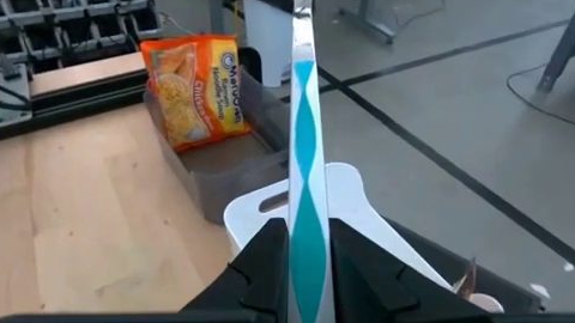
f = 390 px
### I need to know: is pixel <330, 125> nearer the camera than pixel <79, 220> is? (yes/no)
No.

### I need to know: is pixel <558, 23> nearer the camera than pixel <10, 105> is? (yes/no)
No.

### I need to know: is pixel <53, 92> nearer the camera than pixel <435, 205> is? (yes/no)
Yes.

